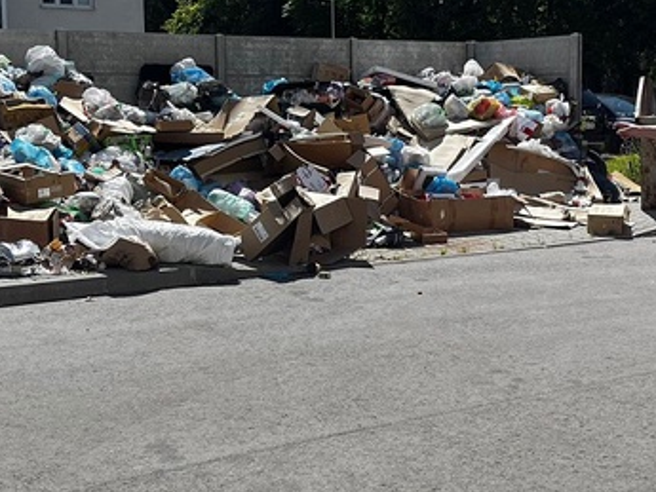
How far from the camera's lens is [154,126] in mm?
13816

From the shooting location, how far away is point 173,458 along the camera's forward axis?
5.11m

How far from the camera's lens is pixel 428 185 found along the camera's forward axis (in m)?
13.5

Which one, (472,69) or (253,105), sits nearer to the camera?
(253,105)

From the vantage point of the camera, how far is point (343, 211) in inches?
439

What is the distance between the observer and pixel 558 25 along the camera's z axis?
1563 inches

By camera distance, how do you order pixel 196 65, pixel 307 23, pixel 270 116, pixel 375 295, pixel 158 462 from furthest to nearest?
pixel 307 23 > pixel 196 65 > pixel 270 116 > pixel 375 295 > pixel 158 462

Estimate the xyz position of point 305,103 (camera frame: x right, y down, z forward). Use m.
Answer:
(-0.31, -1.94, 15.08)

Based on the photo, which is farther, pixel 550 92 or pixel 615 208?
pixel 550 92

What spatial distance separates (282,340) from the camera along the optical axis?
7623 mm

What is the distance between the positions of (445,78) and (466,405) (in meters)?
12.0

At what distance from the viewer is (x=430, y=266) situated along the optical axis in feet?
36.0

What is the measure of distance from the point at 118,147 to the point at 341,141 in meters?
2.61

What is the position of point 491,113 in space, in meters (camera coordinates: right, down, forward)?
(2.35, -1.92, 15.91)

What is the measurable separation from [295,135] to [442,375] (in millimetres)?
6933

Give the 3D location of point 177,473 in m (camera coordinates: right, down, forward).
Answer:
(-0.65, 0.99, 4.90)

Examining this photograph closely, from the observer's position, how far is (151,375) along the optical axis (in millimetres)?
6740

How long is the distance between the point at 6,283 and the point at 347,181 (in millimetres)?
4317

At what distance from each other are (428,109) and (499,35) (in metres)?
27.6

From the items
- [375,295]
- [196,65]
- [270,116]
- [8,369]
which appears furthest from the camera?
[196,65]

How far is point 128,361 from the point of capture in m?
7.11

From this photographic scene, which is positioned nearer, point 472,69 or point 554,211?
point 554,211

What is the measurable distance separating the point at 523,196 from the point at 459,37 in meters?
30.7
